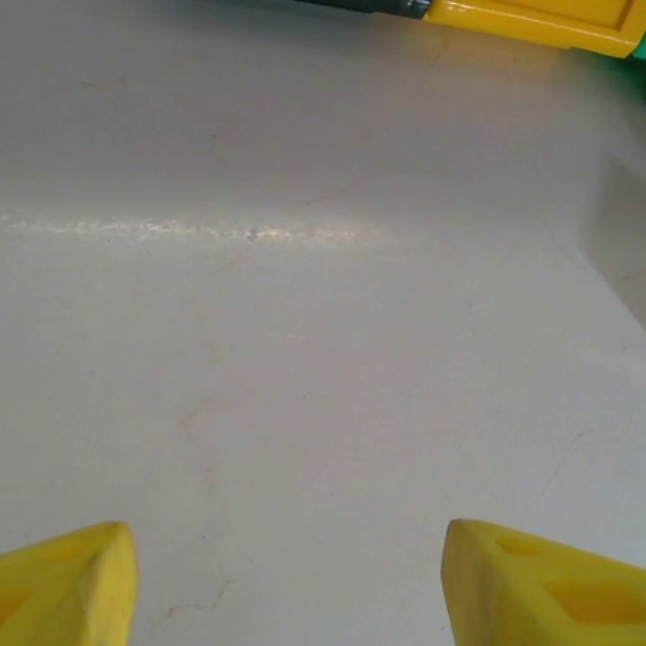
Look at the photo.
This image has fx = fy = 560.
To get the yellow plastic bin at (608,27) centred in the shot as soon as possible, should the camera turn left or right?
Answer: right
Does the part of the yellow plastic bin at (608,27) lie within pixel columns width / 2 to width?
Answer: yes
